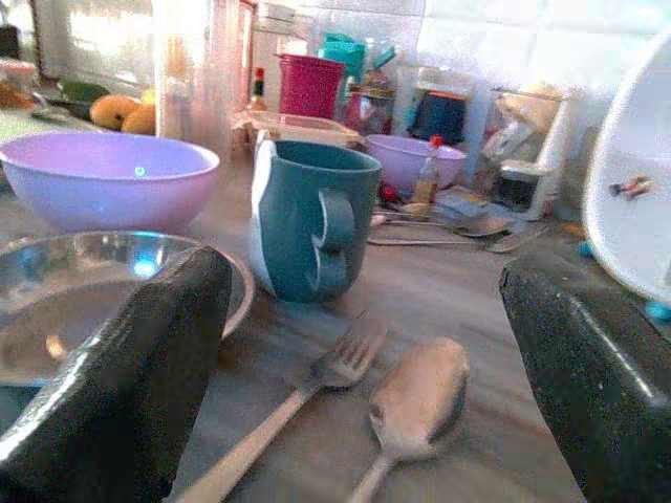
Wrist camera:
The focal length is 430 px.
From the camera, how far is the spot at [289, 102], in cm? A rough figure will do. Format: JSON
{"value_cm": 68}
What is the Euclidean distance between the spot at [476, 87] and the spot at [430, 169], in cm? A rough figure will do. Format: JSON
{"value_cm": 29}
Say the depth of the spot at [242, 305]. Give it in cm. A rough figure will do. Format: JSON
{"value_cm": 21}
